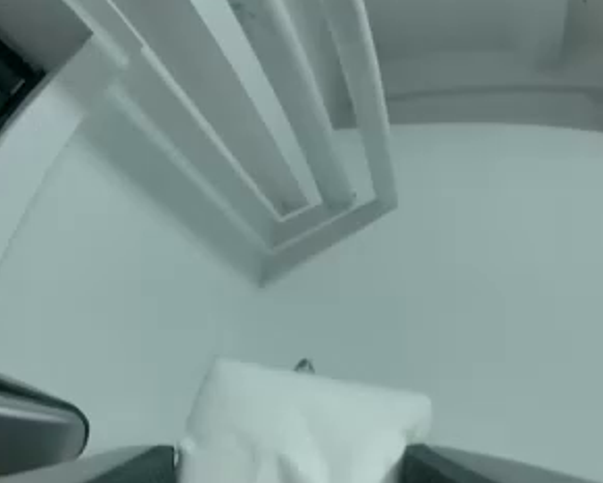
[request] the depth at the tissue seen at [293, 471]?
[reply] 0.075 m
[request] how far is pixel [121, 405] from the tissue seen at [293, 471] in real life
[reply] 0.865 m
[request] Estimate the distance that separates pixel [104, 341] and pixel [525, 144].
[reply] 1.703 m
